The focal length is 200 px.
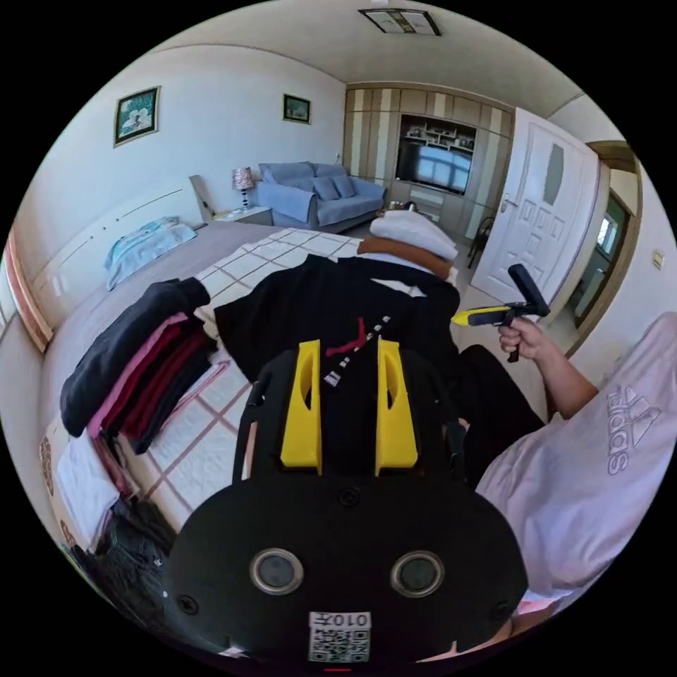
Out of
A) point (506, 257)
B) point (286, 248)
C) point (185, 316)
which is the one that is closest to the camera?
point (185, 316)

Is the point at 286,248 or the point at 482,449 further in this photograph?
the point at 286,248

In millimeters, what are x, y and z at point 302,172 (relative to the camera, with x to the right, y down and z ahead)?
(-483, -2187, 1911)

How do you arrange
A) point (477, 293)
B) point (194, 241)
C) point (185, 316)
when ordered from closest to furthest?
point (185, 316)
point (194, 241)
point (477, 293)

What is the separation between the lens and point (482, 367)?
0.460 metres

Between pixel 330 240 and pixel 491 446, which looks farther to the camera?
pixel 330 240

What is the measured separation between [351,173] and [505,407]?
407.4cm

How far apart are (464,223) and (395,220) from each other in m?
3.050

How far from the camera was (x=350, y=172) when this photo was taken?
2780mm

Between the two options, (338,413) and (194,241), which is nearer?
(338,413)

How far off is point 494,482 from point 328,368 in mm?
385

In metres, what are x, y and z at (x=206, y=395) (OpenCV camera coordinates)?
(-0.277, 0.103, 0.343)

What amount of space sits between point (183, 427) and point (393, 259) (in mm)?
747

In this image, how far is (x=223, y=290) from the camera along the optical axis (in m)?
0.596

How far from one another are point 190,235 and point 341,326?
1.476 meters

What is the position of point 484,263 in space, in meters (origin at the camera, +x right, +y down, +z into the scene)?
(1.413, -0.802, 1.539)

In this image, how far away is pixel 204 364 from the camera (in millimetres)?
341

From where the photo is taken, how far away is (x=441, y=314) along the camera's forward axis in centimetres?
52.5

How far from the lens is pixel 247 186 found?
4.907 ft

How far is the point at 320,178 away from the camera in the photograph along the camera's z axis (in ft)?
6.899

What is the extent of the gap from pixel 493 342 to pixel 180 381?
6.127 ft

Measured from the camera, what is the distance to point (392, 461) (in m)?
0.060

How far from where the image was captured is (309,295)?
0.539 meters
